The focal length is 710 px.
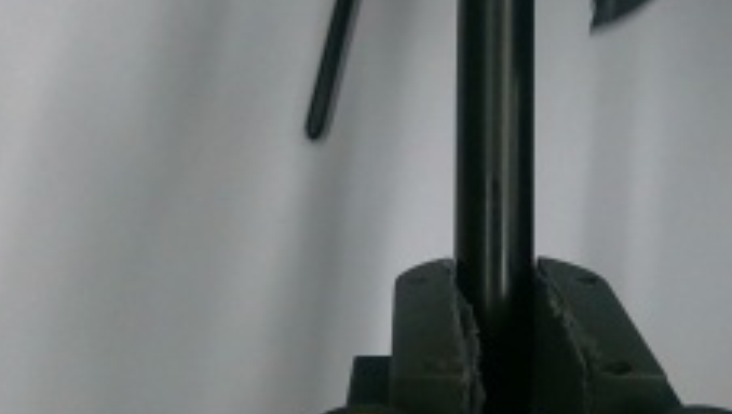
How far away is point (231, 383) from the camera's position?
0.646 ft

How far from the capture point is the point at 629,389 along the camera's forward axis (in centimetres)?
6.6

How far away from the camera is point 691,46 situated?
22.8 cm

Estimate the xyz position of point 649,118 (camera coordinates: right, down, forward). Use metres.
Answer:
(0.091, -0.029, 0.220)

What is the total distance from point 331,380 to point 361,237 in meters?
0.043

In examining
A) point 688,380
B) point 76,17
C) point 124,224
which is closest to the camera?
point 688,380

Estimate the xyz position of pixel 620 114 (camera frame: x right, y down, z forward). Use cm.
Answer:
(8.1, -2.9, 22.1)

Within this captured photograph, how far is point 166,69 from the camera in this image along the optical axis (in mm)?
231

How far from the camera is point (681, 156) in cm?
21.5

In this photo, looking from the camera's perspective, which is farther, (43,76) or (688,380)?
(43,76)

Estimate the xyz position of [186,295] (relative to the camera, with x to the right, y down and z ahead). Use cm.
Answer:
(-5.1, 2.6, 20.6)

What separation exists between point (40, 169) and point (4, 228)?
0.020m

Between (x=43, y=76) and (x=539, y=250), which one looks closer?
(x=539, y=250)

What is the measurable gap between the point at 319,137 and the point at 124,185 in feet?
0.195

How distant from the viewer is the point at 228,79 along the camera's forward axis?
0.230 meters

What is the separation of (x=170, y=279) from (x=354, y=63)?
0.088 meters

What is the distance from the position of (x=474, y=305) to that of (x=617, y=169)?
14.5 centimetres

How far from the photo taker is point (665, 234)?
207 mm

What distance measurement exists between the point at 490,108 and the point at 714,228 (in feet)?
0.493

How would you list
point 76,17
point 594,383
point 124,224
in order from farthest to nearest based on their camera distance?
point 76,17
point 124,224
point 594,383

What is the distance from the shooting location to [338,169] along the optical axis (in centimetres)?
21.8

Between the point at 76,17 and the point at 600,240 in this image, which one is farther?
the point at 76,17

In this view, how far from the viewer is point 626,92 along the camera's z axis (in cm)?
22.3
